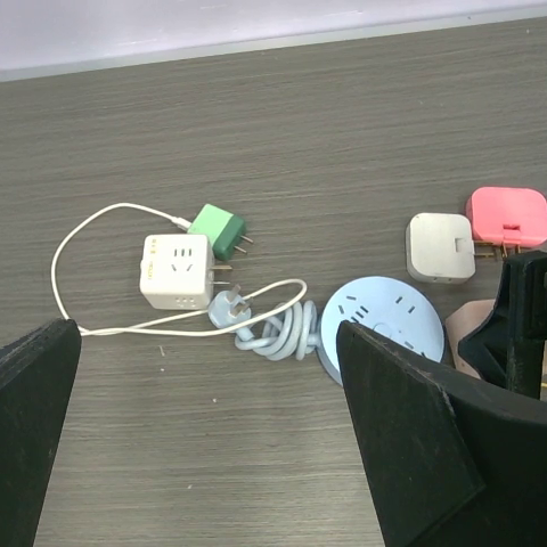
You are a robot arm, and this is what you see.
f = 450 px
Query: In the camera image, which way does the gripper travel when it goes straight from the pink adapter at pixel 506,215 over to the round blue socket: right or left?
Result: Left.
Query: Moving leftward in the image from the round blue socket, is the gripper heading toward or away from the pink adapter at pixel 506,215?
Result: Away from.
